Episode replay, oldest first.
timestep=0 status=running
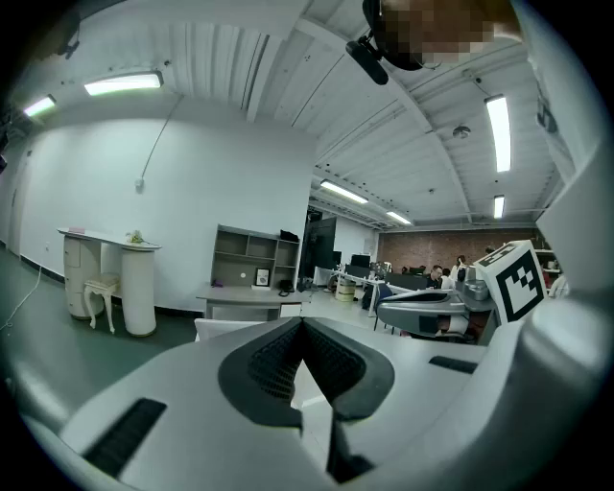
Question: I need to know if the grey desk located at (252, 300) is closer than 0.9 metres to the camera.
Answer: No.

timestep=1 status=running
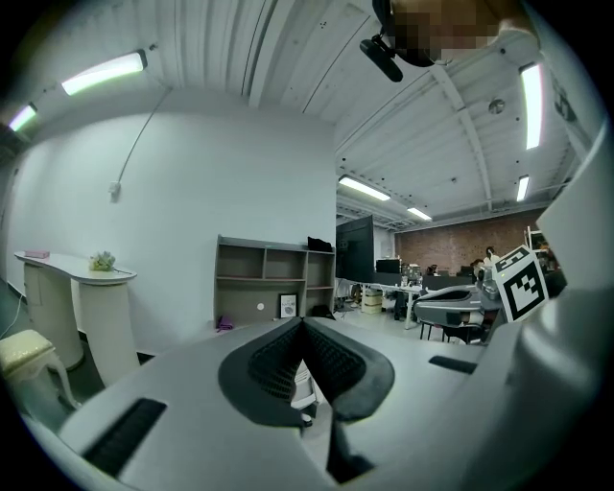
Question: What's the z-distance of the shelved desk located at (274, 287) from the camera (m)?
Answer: 1.08 metres.

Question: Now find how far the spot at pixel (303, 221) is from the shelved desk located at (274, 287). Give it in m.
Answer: 0.59 metres.

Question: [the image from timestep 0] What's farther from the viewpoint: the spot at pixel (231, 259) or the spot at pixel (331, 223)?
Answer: The spot at pixel (331, 223).

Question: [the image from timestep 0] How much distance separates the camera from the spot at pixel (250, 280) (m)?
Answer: 1.53 metres.

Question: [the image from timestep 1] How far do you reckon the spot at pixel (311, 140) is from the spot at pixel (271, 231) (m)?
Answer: 1.10 metres.

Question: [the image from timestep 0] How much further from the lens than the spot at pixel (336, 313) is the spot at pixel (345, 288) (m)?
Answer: 0.96 metres.

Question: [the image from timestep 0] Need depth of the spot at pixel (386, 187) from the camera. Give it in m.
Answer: 3.09 metres.

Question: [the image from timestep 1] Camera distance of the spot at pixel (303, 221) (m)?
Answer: 1.22 metres.

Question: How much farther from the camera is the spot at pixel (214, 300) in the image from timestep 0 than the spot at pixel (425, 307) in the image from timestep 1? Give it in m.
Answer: 0.83 metres.

